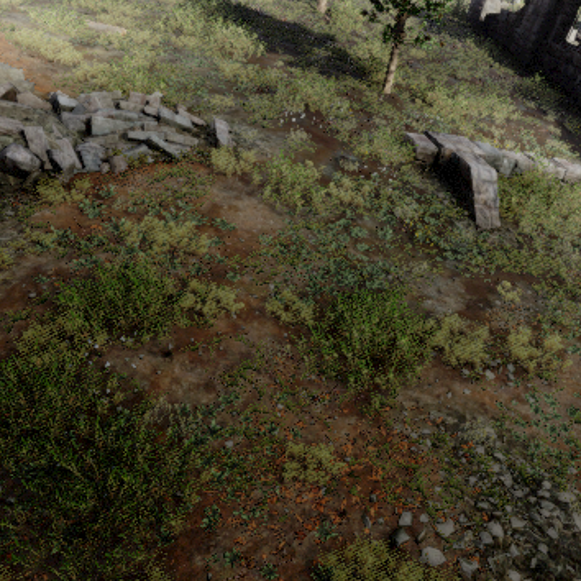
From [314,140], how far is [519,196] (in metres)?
5.14

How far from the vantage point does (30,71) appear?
13.6 m

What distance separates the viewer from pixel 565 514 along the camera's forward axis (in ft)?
19.2

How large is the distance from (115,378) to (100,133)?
6540 mm

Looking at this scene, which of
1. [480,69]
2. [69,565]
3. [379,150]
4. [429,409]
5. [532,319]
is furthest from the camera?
[480,69]

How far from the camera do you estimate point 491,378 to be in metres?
7.74

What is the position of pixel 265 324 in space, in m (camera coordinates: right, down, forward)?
(-0.33, 0.55, 8.19)

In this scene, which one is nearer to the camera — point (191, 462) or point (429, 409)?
point (191, 462)

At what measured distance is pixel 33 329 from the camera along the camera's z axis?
23.6ft

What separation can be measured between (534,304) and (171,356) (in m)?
6.59

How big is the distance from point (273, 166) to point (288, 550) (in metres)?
7.38

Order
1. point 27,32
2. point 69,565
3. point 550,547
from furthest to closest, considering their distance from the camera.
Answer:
point 27,32, point 550,547, point 69,565

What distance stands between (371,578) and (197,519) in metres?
1.98

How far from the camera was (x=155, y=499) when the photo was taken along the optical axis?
18.7 ft

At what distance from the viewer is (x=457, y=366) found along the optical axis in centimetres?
793

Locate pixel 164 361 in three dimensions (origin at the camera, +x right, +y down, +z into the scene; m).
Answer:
(-1.62, 0.99, 7.33)

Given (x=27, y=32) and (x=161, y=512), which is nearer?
(x=161, y=512)

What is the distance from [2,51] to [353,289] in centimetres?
1044

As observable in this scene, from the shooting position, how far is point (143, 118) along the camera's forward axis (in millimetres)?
12141

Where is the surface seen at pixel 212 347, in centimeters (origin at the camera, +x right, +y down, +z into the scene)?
(-104, 84, 766)

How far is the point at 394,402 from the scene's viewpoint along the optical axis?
7.12 metres

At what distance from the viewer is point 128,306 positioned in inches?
295

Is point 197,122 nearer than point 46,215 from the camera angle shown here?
No
